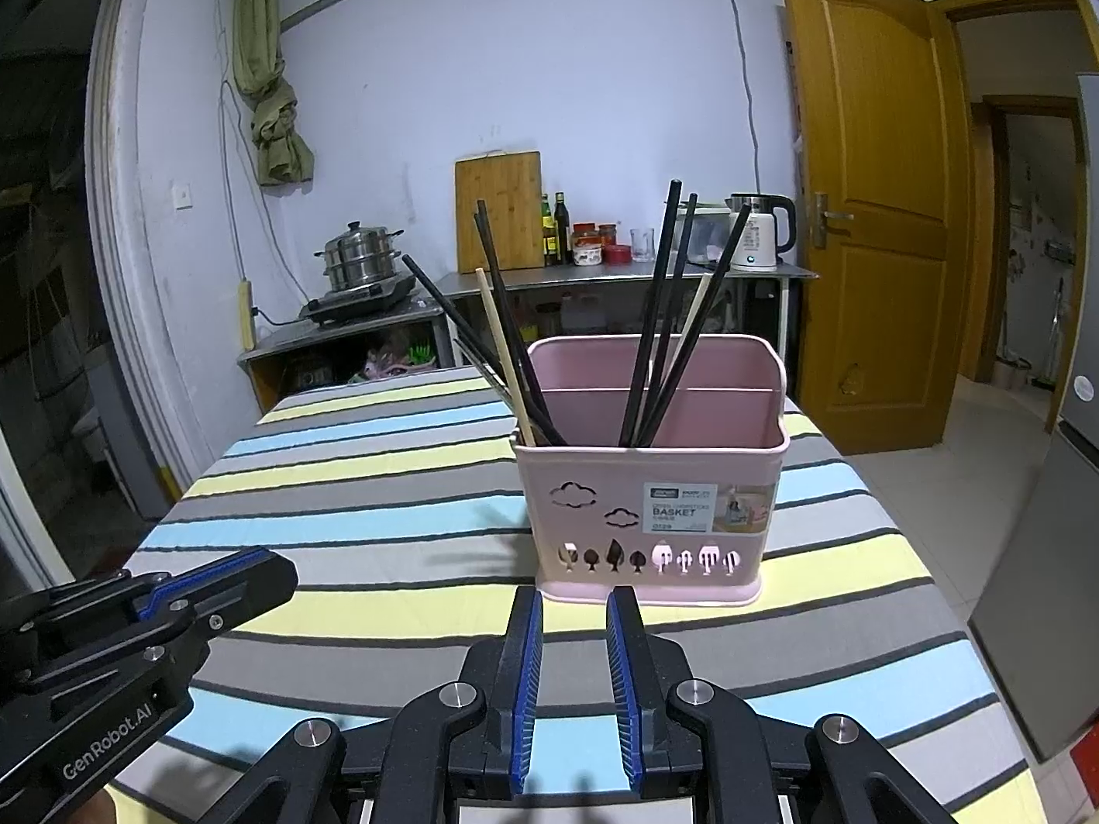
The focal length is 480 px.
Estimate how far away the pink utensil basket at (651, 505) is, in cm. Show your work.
Real size ≈ 13.5 cm
Edges: (519, 470), (780, 470)
Size in the image = 780 - 519 = 261 px
Distance = focal length · real size / size in the image = 480 · 13.5 / 261 = 24.8 cm
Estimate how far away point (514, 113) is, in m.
1.283
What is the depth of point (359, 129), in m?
1.259
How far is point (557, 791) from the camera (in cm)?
18.8
